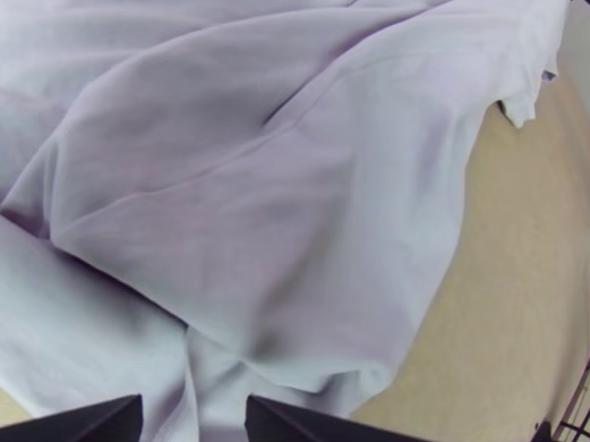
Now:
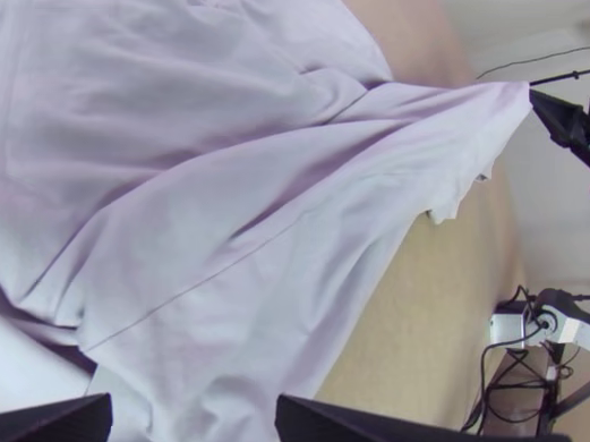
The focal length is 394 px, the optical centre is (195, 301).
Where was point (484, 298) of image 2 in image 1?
[585, 214]
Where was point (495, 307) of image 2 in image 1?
out of view
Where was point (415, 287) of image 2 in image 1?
[513, 187]
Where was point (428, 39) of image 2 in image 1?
out of view
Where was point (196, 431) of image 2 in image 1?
[258, 366]
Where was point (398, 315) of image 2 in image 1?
[502, 219]
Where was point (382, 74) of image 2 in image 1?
out of view
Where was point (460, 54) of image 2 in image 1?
out of view
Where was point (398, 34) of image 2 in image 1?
out of view
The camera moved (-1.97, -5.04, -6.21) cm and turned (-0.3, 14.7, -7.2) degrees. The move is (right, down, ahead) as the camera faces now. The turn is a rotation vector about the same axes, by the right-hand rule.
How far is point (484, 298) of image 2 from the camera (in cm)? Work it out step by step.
In image 1: (585, 214)
Lens distortion: too large to triangulate
Depth by eye ≈ 46.8 cm
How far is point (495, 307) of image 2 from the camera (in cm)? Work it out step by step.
In image 1: out of view, so can't triangulate
Depth by eye ≈ 50.3 cm
